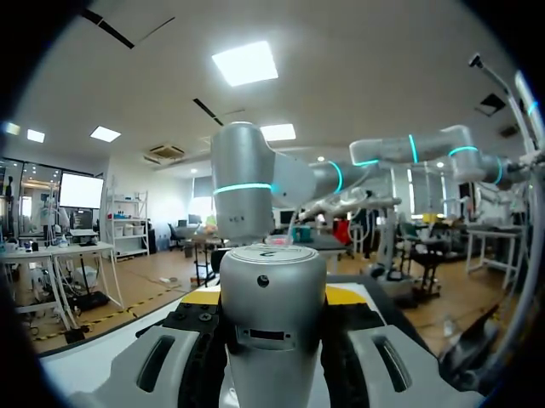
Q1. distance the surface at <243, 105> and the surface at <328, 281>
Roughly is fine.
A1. Roughly 2.5 m.

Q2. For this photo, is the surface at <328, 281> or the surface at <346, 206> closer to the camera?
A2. The surface at <328, 281>.

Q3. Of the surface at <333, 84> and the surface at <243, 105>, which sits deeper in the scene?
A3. The surface at <243, 105>.

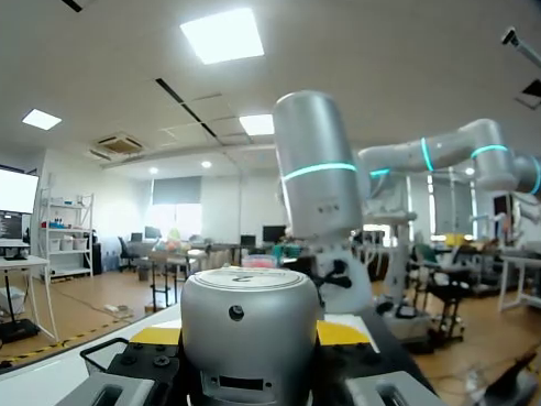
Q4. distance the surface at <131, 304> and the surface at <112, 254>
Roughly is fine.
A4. Roughly 2.8 m.

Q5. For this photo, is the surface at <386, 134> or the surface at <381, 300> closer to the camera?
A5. The surface at <381, 300>.

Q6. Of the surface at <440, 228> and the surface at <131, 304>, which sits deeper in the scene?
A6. The surface at <440, 228>.

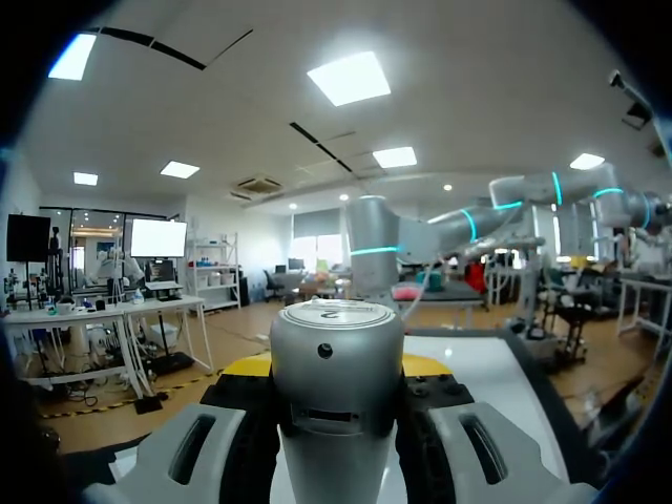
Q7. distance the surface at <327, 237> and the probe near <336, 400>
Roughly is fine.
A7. Roughly 5.6 m.

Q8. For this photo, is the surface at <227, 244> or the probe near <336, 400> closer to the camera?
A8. The probe near <336, 400>.

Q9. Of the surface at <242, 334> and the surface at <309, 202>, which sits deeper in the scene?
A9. The surface at <309, 202>.

